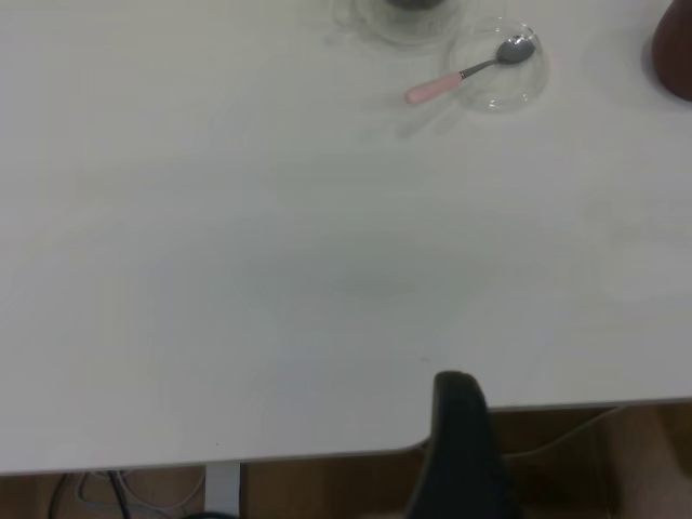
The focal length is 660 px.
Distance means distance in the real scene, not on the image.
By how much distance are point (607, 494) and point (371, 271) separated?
90.2 centimetres

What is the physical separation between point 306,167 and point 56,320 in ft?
0.731

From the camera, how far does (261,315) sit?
1.620 ft

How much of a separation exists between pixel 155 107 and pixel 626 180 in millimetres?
391

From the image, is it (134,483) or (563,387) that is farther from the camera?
(134,483)

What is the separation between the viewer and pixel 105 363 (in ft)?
1.583

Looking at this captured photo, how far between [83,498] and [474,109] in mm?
1067

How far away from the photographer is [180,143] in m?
0.550

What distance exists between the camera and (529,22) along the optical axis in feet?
1.929

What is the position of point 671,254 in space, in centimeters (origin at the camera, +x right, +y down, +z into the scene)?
(24.1, -1.0, 50.6)

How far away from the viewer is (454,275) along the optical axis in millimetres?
503

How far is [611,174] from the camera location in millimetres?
531

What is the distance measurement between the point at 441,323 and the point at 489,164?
5.55 inches

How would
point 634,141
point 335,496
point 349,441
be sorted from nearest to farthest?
point 349,441
point 634,141
point 335,496

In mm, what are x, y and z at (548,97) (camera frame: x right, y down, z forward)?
(164, -142, 559)

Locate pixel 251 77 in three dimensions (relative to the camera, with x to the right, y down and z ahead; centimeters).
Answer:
(-8.8, -16.4, 57.3)

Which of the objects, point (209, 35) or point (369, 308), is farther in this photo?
point (209, 35)

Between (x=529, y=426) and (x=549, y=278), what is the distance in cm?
80.9

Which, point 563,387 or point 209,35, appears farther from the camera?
point 209,35

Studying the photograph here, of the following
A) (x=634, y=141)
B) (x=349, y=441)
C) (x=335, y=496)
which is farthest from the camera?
(x=335, y=496)

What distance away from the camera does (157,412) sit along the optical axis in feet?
1.541

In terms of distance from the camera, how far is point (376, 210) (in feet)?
1.719

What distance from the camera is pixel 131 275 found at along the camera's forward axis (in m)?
0.507
